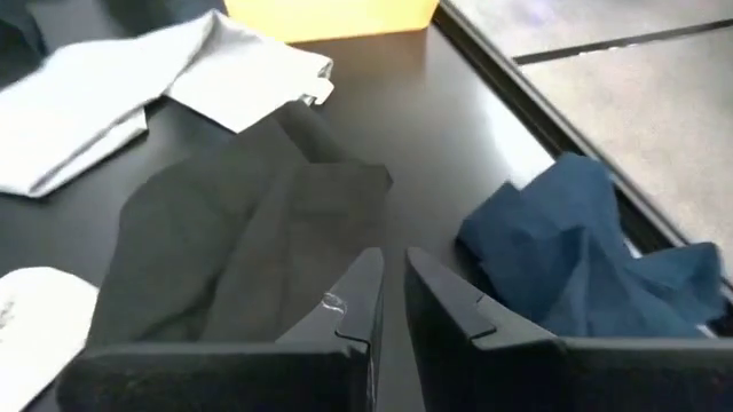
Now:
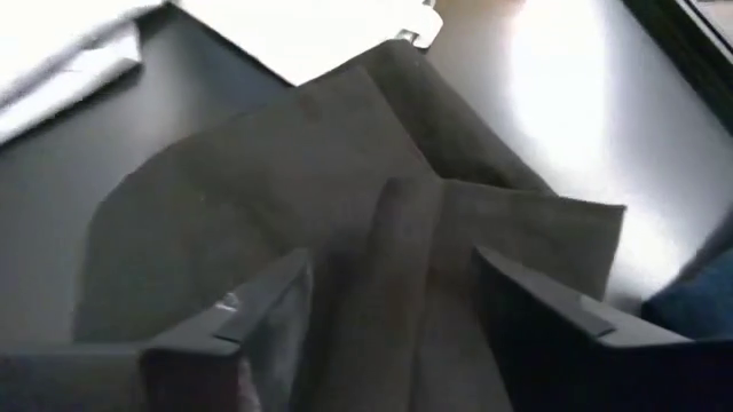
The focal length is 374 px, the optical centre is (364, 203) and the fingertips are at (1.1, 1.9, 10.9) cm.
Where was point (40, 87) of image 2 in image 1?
[94, 146]
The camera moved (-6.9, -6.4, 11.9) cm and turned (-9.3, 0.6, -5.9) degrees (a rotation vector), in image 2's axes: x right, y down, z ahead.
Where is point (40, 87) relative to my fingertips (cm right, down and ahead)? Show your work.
In image 1: (94, 146)
Lens distortion: small
Without the rotation = (94, 146) rotated by (9.3, -0.6, 5.9) degrees = (86, 51)
Disparity in x = 86 − 40 = 46 px
Pixels from centre = 86 − 364 = -278 px
Depth = (focal length × move right − pixels from centre × move ahead) / disparity = (374 × (-6.9) − (-278) × 11.9) / 46 = (-2580.6 − (-3308.2)) / 46 = 727.6 / 46 = 15.8 cm
Right of the camera ≈ -13.9 cm
Down from the camera ≈ -5.0 cm
From the fingertips = (right, down, depth) − fingertips = (-13.9, -5.0, 15.8) − (1.1, 1.9, 10.9) = (-15.0, -6.9, 4.9) cm
Between the fingers? no
